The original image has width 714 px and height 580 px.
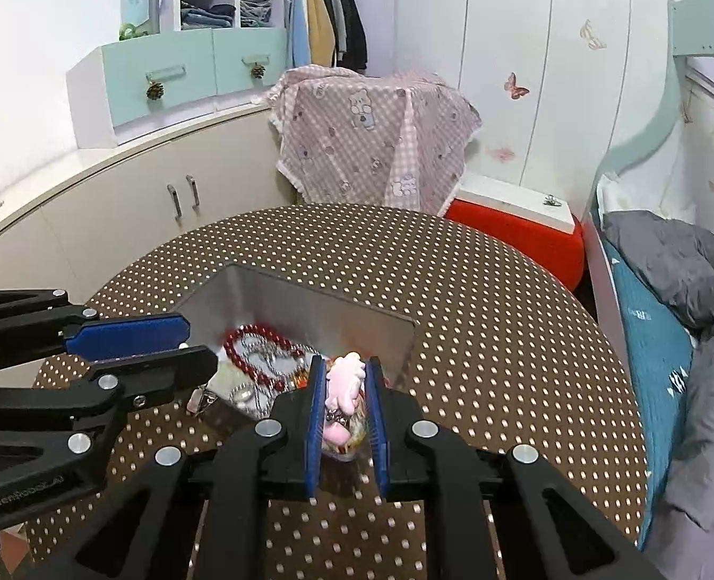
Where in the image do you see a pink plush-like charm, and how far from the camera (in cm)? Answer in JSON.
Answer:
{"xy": [342, 391], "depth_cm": 12.2}

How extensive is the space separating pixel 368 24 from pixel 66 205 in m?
1.45

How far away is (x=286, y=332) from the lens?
0.800 feet

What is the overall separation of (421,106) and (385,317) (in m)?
0.90

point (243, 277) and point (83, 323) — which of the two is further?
point (243, 277)

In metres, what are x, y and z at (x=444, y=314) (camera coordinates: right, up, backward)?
(0.077, -0.022, -0.285)

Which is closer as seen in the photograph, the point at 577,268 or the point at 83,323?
the point at 83,323

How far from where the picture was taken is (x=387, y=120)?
2.839 feet

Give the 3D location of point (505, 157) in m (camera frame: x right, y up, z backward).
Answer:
(0.727, 0.635, -1.387)

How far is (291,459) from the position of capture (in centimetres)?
7.1

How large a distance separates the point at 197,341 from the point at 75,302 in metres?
0.64

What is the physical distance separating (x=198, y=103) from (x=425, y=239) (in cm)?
84.7

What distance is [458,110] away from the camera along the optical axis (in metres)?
1.12

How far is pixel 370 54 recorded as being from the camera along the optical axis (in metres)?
1.27

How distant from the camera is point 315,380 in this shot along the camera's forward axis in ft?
0.34

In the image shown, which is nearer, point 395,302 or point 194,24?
point 395,302

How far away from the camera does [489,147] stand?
1.40 m

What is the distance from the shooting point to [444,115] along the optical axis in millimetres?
1072
